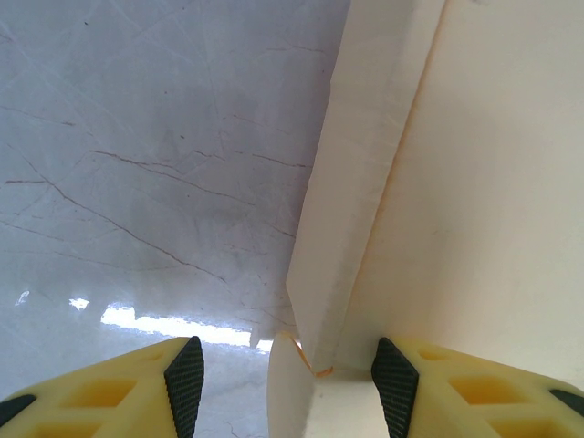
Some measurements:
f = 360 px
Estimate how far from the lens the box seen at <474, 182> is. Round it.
Somewhere near 0.09 meters.
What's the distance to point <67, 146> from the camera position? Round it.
About 0.10 meters from the camera.
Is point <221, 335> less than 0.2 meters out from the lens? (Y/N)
Y.
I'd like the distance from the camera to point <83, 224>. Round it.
Point <83, 224> sits about 0.10 meters away.
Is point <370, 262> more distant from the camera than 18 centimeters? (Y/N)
N.
